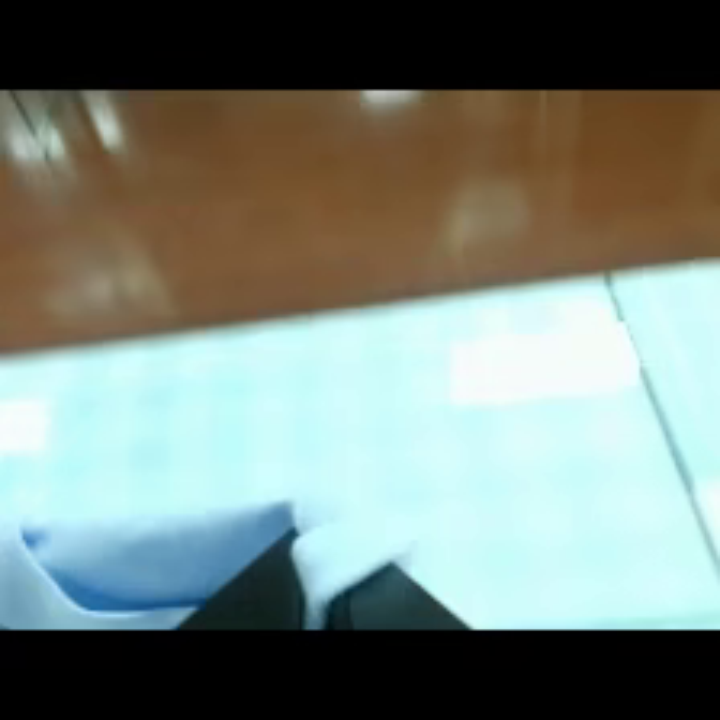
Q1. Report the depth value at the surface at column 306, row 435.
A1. About 68.5 centimetres

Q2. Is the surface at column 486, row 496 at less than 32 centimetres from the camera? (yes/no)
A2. No

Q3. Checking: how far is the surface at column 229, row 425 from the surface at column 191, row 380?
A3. About 7.0 centimetres

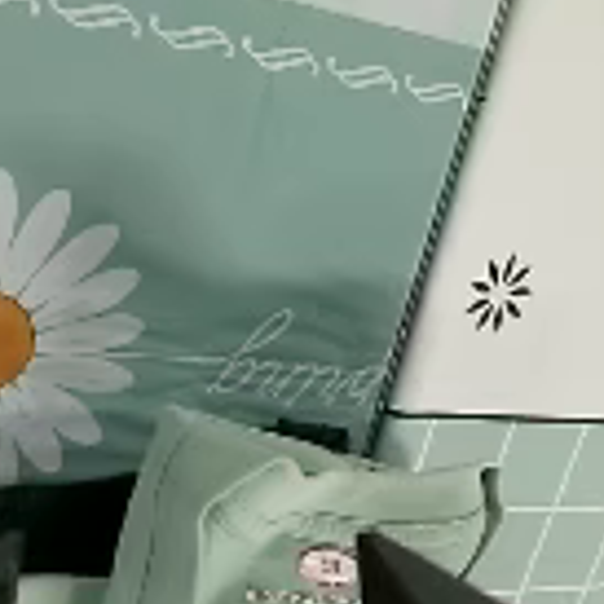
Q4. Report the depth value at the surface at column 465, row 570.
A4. About 42.9 centimetres

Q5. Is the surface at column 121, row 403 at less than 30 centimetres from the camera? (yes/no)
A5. No

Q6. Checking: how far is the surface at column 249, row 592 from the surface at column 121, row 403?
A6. About 8.5 centimetres

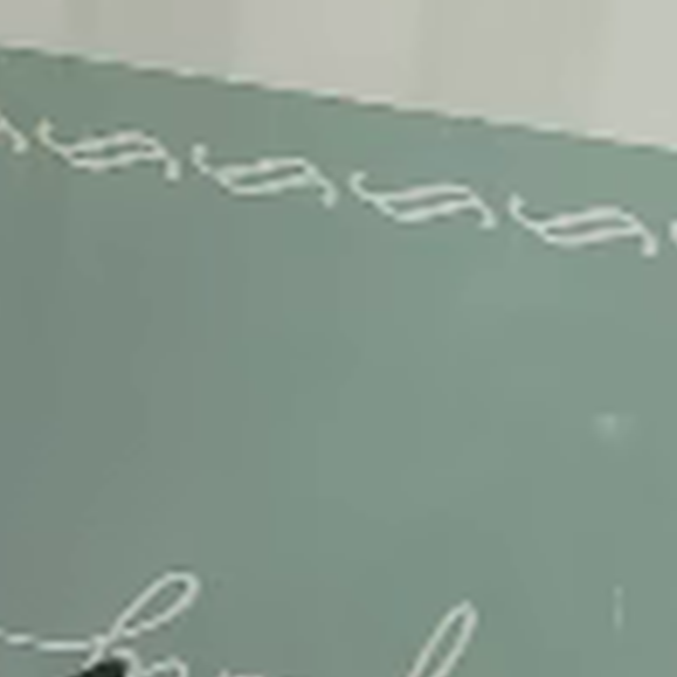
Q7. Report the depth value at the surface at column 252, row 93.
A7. About 34.5 centimetres

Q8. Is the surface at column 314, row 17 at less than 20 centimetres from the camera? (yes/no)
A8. No

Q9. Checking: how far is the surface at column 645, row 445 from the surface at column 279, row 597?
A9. About 8.9 centimetres

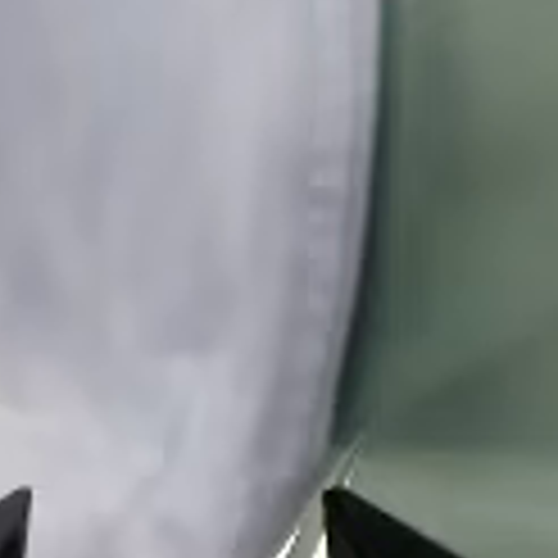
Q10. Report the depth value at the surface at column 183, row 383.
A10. About 17.4 centimetres

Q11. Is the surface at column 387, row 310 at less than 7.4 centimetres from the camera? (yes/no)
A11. No

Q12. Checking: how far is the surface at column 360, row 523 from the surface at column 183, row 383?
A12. About 3.7 centimetres

